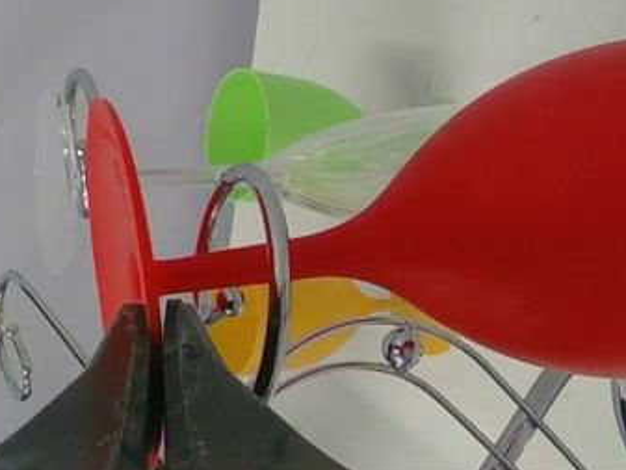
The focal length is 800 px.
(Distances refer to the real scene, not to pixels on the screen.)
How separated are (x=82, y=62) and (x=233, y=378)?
0.701m

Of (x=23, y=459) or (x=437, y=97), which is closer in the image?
(x=23, y=459)

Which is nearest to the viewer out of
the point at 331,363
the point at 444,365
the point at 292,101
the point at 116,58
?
the point at 292,101

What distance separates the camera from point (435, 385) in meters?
0.602

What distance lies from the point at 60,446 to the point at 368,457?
609 millimetres

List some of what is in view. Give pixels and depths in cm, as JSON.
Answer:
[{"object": "rack", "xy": [279, 268], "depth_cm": 14.4}, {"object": "green cup", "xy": [272, 116], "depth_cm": 48.0}]

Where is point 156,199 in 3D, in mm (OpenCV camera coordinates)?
(-166, -37, 834)

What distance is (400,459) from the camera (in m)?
0.629

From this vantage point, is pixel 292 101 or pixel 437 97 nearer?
pixel 292 101

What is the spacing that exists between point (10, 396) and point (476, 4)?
1.880 ft

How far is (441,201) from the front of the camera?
146 mm

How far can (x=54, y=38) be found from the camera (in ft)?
2.377

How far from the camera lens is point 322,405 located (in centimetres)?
71.3

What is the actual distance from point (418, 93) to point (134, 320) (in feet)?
1.698

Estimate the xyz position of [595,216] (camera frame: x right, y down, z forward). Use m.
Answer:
(0.044, -0.003, 0.139)

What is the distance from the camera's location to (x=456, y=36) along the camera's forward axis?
0.587 metres

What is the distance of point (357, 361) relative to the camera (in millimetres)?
663

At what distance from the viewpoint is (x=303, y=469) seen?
0.079 m
